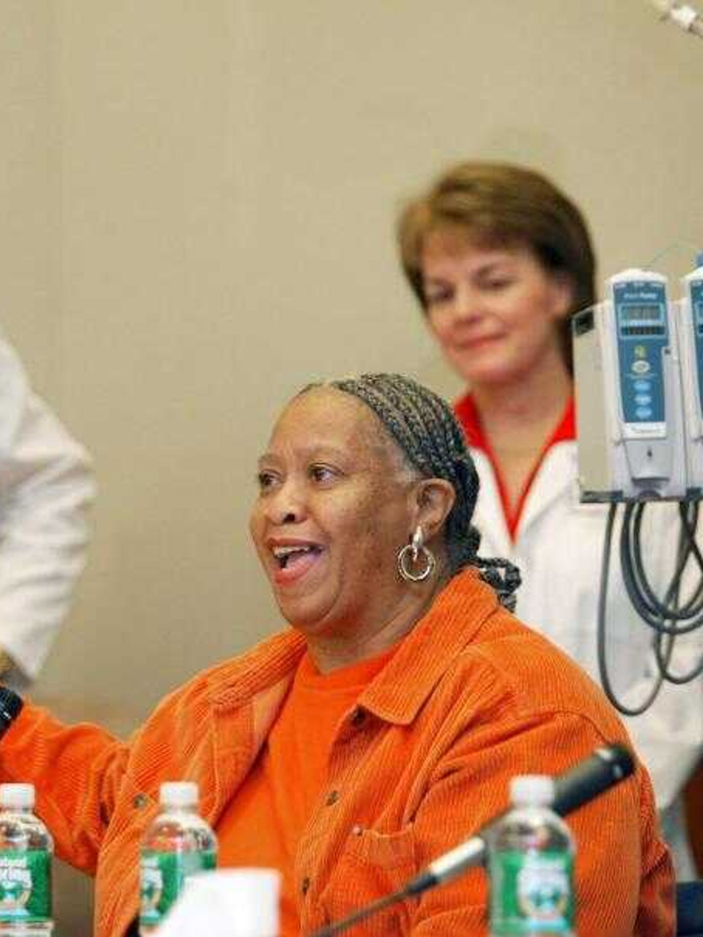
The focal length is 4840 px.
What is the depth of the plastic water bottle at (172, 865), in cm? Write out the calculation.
Edges: (163, 782), (161, 922)
Real size ≈ 13.9 cm
Size in pixels = √((163 − 161)² + (922 − 782)²) = 140 px
Depth = focal length × real size / size in pixels = 4840 × 13.9 / 140 = 480.5 cm
